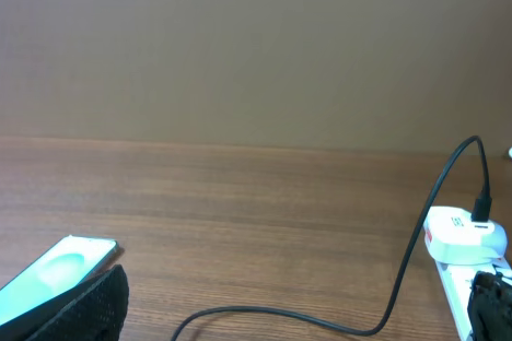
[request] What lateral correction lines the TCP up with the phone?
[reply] left: 231 mm
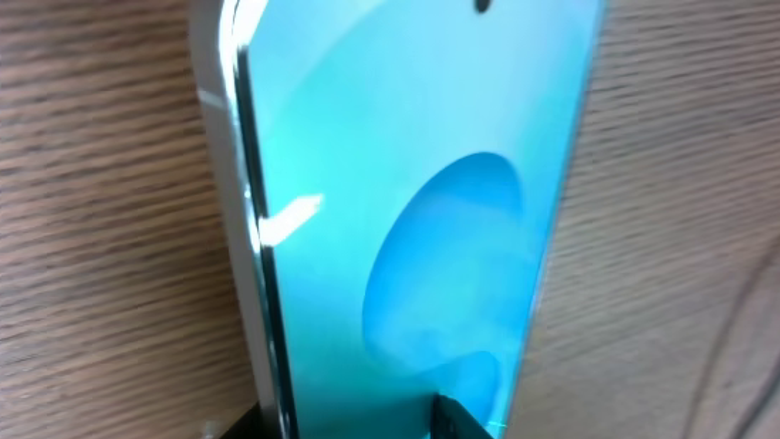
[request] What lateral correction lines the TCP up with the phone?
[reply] right: 5 mm
